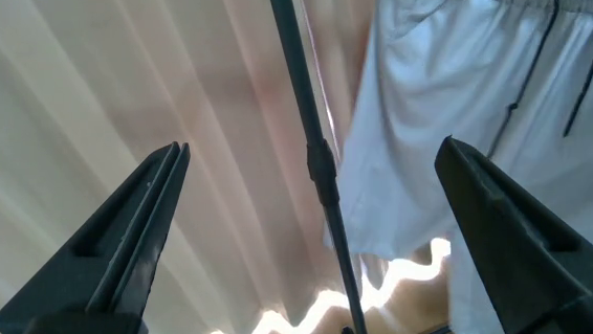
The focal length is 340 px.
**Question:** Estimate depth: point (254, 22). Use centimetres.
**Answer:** 52.6 cm

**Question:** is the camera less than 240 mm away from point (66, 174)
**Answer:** no

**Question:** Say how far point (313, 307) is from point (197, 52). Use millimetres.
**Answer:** 824 mm

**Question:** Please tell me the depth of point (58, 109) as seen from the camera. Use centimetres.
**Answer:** 50.7 cm

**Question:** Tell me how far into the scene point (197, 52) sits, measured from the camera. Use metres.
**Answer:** 0.525 m

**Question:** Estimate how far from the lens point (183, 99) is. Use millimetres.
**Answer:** 557 mm

